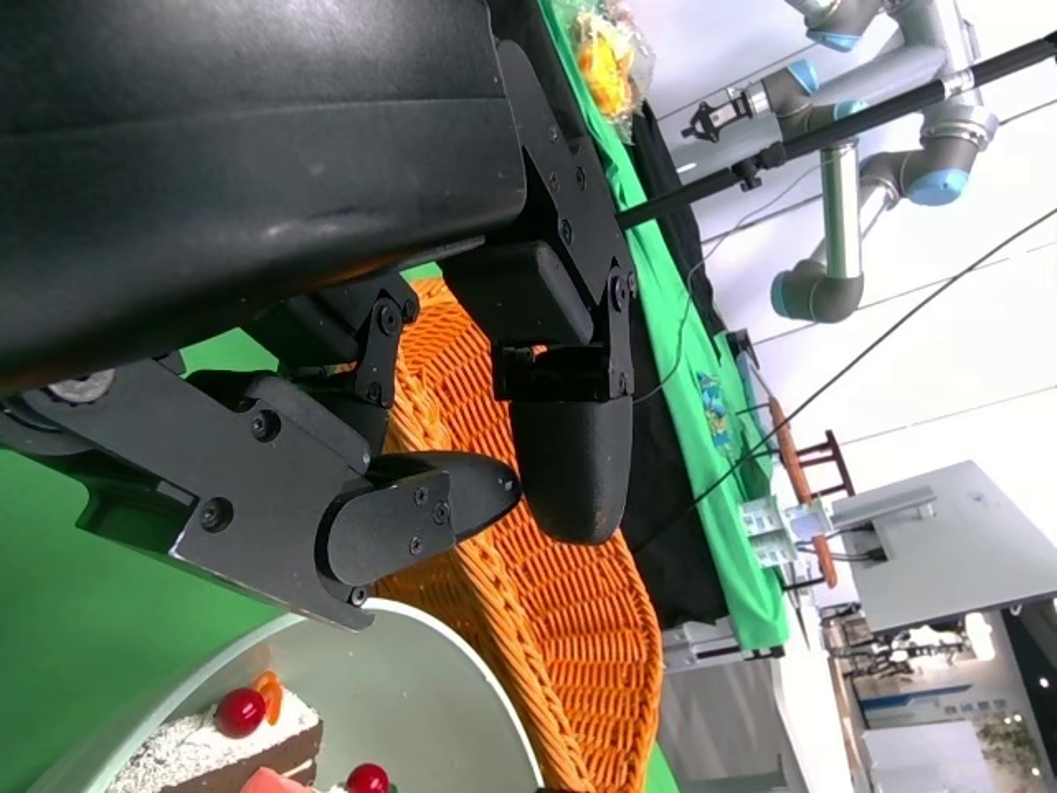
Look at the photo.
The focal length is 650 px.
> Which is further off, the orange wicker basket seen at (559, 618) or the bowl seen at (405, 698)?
orange wicker basket
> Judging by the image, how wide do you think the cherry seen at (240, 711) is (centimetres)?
1.6
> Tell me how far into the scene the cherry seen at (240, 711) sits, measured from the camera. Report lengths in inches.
9.0
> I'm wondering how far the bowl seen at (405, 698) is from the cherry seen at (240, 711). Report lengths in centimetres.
6.2
